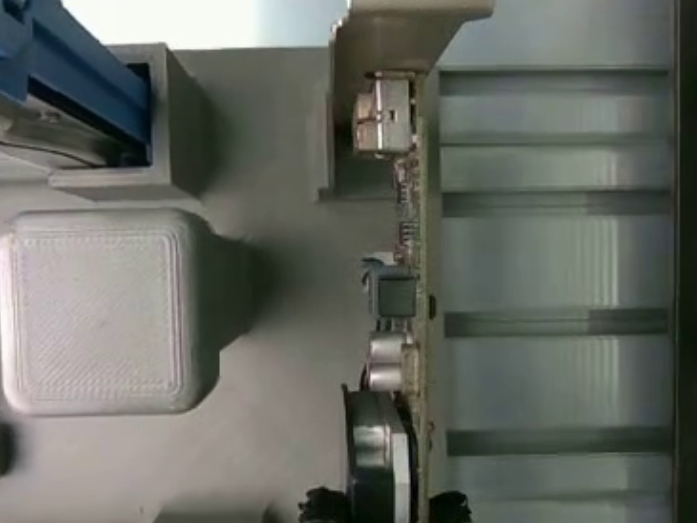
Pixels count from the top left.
Depth reading at the gpu at 394,287, in m?
=> 0.157
Give me the depth of the spot at pixel 331,231. (in m)
=> 0.244
distance the gpu at 394,287 and the spot at pixel 331,231
(in m)
=> 0.089
How far off is the spot at pixel 556,100 from whoever took this picture, in m?
=> 0.248
please estimate depth for the spot at pixel 102,172
(in m)
=> 0.202
Can you tell me whether the spot at pixel 342,516 or the spot at pixel 612,359 is closer to the camera?
=> spot at pixel 342,516
Work out how far the spot at pixel 529,512 is from the camera's viewpoint. (in m)
=> 0.249
